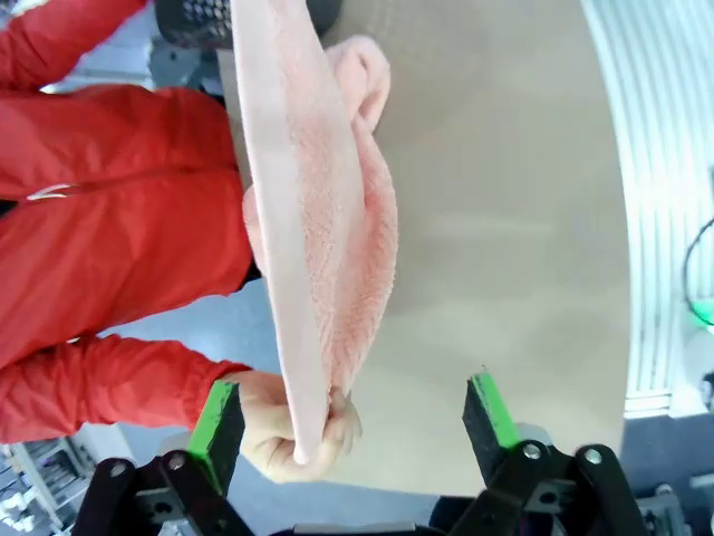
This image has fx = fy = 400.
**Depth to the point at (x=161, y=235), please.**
52.8 cm

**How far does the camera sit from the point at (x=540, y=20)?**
43.1 cm

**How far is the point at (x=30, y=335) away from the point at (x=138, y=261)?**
18.3 cm

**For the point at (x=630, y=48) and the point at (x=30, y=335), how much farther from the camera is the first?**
11.9 cm

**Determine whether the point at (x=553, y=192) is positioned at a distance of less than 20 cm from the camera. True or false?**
false

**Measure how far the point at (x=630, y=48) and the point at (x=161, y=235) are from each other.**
80.0 cm

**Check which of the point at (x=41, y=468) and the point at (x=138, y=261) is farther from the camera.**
the point at (x=41, y=468)

